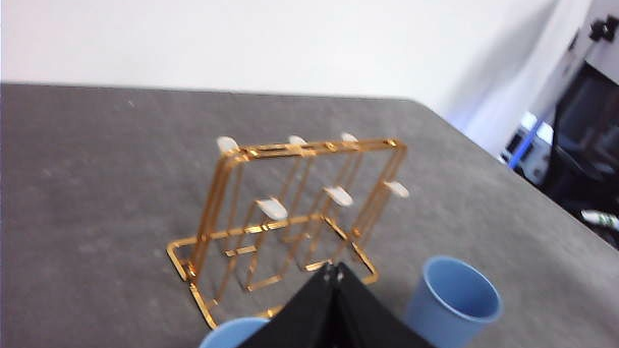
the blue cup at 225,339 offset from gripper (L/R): 7.8cm to the left
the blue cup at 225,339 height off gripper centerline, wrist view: 15.0cm down
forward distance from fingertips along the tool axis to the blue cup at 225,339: 15.9cm
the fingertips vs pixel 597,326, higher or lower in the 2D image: higher
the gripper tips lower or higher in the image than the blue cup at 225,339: higher
